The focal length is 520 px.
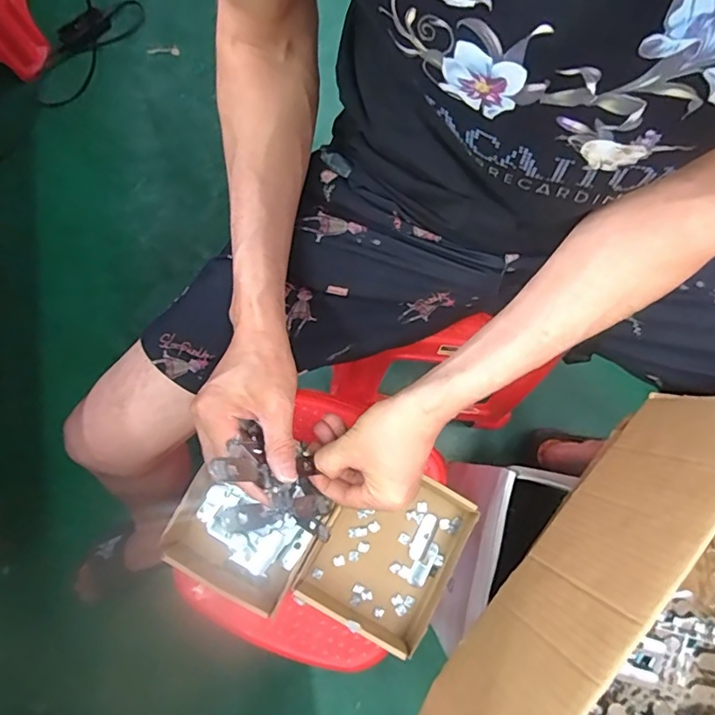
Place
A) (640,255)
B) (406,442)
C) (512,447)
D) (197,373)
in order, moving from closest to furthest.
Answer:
1. (640,255)
2. (406,442)
3. (197,373)
4. (512,447)

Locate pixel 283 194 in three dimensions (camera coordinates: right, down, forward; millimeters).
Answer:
(-64, -140, 443)

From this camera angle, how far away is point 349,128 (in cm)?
49.5

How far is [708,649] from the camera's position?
0.569 m

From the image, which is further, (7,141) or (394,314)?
(7,141)

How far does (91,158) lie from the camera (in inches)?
46.56

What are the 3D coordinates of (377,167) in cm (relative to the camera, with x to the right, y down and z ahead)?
(1.8, -17.4, 47.3)

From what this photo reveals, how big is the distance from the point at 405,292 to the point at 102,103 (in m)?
1.048

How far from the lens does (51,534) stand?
3.335 feet

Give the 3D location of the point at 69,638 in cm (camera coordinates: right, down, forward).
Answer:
(-56.6, 55.2, 100.5)

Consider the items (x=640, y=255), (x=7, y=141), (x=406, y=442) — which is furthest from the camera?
(x=7, y=141)

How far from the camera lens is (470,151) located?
0.363 meters

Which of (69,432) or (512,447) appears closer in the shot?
(69,432)

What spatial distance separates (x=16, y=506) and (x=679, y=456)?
44.90 inches

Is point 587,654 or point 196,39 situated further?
point 196,39

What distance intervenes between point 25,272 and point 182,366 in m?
0.889

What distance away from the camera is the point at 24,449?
106.9 centimetres

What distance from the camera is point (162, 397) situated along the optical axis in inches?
20.52

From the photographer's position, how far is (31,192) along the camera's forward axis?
1199 mm

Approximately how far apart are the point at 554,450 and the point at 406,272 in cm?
61.8

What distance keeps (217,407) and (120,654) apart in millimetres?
895

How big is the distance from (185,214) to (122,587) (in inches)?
30.25

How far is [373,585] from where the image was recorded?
0.559 metres
